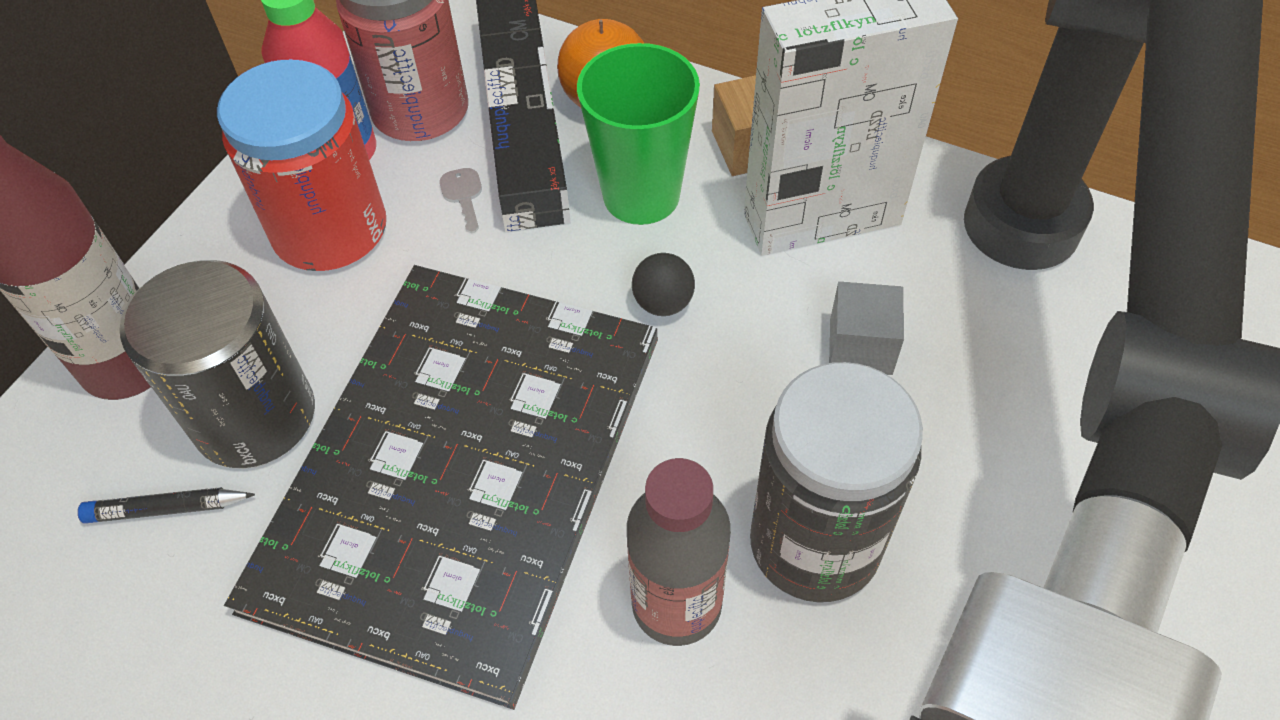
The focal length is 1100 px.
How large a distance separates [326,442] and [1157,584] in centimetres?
44.0

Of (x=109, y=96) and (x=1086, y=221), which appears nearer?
(x=1086, y=221)

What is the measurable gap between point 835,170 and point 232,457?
394 mm

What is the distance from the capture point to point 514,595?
0.582m

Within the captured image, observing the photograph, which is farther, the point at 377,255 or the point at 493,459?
the point at 377,255

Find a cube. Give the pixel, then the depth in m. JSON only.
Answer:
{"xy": [867, 325], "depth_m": 0.644}

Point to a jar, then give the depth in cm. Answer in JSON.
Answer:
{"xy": [833, 479], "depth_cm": 48.1}

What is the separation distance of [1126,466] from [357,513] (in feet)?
1.295

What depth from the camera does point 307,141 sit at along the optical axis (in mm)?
631

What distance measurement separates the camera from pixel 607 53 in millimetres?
687

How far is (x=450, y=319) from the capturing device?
682 mm

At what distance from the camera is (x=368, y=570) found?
0.592m

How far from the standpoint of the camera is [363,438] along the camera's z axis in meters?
0.637

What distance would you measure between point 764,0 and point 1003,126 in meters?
0.531

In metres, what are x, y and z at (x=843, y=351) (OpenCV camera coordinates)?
(0.122, -0.005, 0.655)

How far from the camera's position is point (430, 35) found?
0.714 meters

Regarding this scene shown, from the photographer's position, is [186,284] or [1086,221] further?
[1086,221]

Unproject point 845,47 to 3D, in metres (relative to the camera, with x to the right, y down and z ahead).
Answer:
(0.110, -0.167, 0.588)

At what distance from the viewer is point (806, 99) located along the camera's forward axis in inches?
24.11
